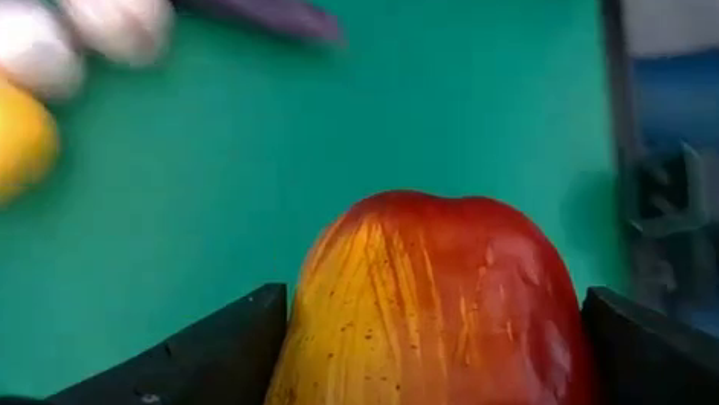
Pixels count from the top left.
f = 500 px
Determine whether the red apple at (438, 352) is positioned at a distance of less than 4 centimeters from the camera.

no

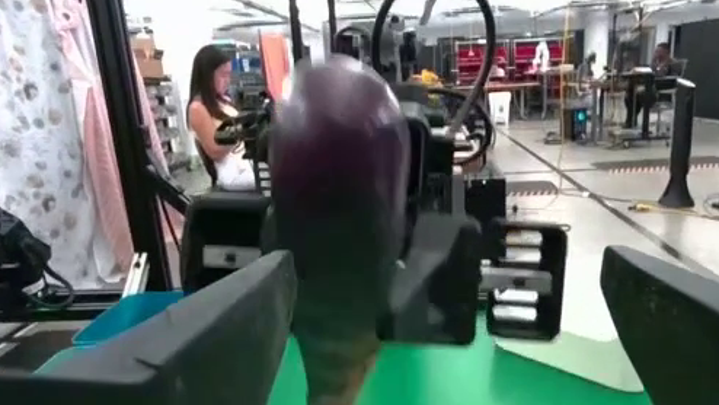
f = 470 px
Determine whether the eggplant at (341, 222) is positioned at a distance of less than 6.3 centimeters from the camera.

no

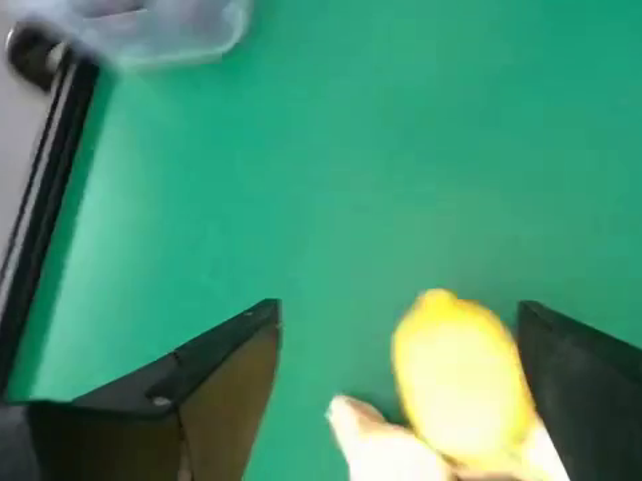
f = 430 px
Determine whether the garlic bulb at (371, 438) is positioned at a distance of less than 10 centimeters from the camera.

no

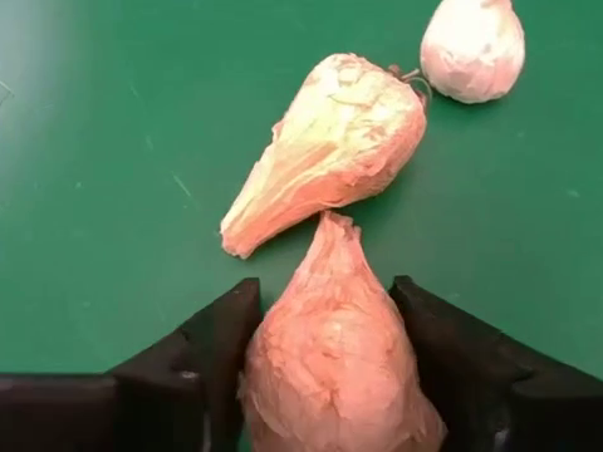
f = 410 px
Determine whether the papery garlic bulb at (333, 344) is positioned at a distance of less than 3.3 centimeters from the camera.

no

